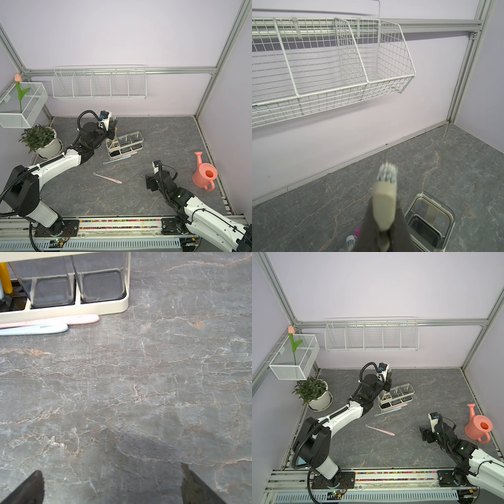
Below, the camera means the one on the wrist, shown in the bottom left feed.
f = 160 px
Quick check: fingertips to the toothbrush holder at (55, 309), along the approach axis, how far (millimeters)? 207 millimeters.
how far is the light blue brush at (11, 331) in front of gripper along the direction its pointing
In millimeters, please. 191 millimeters.
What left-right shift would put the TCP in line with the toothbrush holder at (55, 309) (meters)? Left 0.089 meters.
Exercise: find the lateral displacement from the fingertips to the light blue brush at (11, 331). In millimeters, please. Left 155 millimeters.
